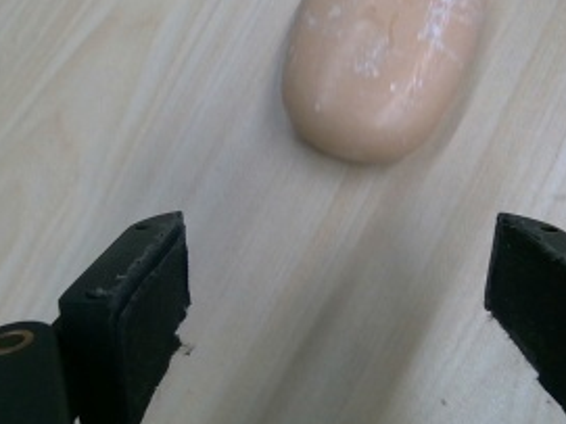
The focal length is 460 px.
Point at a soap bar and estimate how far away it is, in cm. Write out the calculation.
Location: (389, 15)
Opposite edges: (285, 62), (466, 62)
Span in the image = 466 - 285 = 181 px
True span: about 5.8 cm
Distance = focal length * true span / span in the image = 460 * 5.8 / 181 = 14.7 cm
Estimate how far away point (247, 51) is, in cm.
17.1
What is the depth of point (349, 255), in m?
0.157
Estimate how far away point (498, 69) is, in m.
0.162
